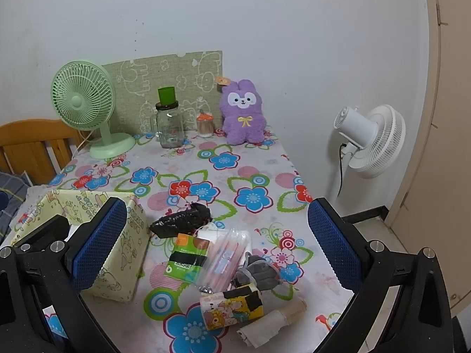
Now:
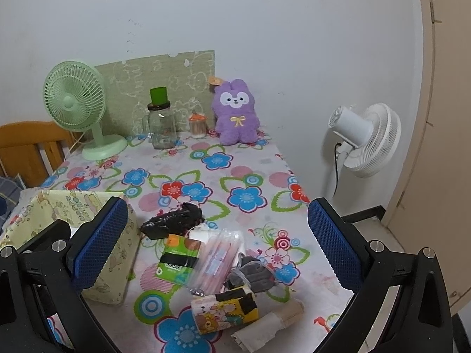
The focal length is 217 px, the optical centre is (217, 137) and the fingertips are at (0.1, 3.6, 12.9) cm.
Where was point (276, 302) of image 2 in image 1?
[280, 300]
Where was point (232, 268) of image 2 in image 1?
[239, 267]
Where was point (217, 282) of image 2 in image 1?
[225, 280]
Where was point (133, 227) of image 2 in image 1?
[143, 227]
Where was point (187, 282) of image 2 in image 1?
[195, 280]
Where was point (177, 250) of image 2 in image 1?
[186, 249]
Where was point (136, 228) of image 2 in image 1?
[145, 227]
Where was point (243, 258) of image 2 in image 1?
[250, 257]
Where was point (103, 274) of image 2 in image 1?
[115, 272]
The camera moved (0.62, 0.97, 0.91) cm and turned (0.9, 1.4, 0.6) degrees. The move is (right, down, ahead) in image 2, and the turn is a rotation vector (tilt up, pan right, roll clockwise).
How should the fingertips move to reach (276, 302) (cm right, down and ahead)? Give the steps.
In image 1: (280, 300)
Lens distortion: too large to triangulate
Depth ≈ 22.0 cm
Right of the camera ≈ 7.9 cm
Down from the camera ≈ 22.1 cm
From the fingertips = (right, down, depth) − fingertips = (7.9, 22.1, 22.0) − (0.1, 3.6, 12.9) = (7.8, 18.5, 9.1) cm
If I closed now, would that point be between the fingertips? no
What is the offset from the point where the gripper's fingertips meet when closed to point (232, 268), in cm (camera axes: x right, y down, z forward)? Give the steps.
In image 1: (239, 267)
Lens distortion: too large to triangulate
Depth ≈ 25.6 cm
Right of the camera ≈ 2.1 cm
Down from the camera ≈ 17.9 cm
From the fingertips = (right, down, depth) − fingertips = (2.1, 17.9, 25.6) − (0.1, 3.6, 12.9) = (2.0, 14.3, 12.7) cm
If I closed now, would that point be between the fingertips? no
